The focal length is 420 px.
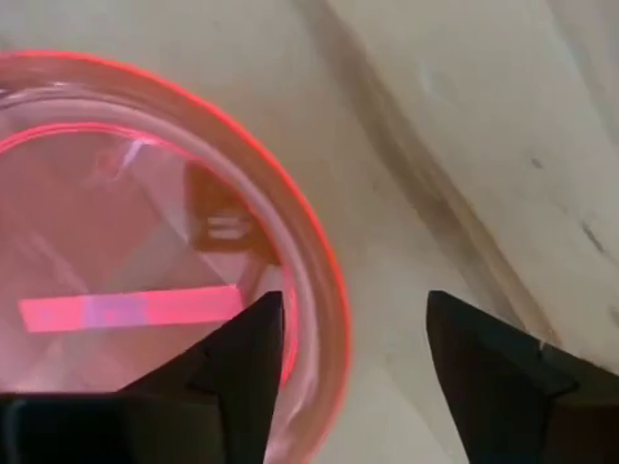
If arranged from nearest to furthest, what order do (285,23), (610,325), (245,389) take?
(245,389), (285,23), (610,325)

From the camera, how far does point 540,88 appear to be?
121 mm

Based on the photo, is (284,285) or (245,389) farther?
(284,285)

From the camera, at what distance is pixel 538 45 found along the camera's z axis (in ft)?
0.38

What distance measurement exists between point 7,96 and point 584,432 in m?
0.16

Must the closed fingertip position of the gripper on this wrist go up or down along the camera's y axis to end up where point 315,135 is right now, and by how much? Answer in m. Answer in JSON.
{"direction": "up", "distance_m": 0.049}

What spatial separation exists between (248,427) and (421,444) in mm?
120

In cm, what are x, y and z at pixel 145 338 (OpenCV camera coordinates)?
(-5.9, 3.8, 15.1)

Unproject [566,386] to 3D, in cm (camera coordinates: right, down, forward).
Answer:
(3.8, 2.3, 5.9)

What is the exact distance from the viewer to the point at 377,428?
0.16 m

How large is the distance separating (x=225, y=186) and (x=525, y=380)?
0.316ft

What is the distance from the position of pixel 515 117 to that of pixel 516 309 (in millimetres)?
66

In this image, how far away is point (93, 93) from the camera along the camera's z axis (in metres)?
0.12

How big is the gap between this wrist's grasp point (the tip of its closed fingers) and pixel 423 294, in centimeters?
4.4

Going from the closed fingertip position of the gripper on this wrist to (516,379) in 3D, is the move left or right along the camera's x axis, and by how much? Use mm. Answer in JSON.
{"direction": "right", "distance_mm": 20}

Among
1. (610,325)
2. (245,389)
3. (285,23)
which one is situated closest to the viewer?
(245,389)

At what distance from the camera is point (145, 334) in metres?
0.15

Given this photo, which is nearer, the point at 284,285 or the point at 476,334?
the point at 476,334

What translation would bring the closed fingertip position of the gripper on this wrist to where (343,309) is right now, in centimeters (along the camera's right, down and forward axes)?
(-0.2, 0.8, 3.4)

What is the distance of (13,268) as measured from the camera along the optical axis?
0.486ft

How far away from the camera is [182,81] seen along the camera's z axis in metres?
0.13

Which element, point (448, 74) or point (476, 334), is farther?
point (448, 74)

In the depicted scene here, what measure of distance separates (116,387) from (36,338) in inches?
1.34

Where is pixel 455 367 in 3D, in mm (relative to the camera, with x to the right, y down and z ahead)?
(31, 29, 88)

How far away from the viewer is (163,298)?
144 millimetres

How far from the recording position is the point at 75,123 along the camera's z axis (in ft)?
0.42

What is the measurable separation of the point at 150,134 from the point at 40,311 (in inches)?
3.17
